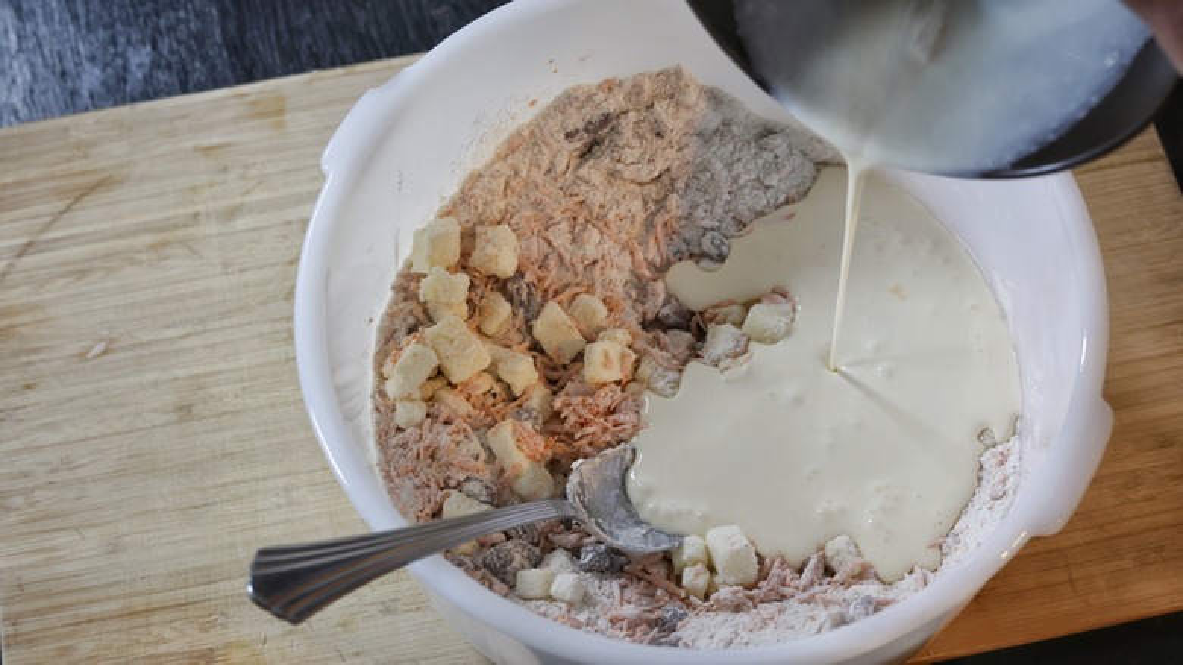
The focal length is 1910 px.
**i need the depth for the metal spoon @ (399,547)**
Approximately 76.3cm

**Between the spot at (302,456) and the spot at (1130,53), what's closest to the camera?**
The spot at (1130,53)

**The spot at (616,501) is how far from the camera?**
Approximately 89.4cm

**Is distance camera to the spot at (631,471) smaller than 200cm? Answer yes or no.**
Yes

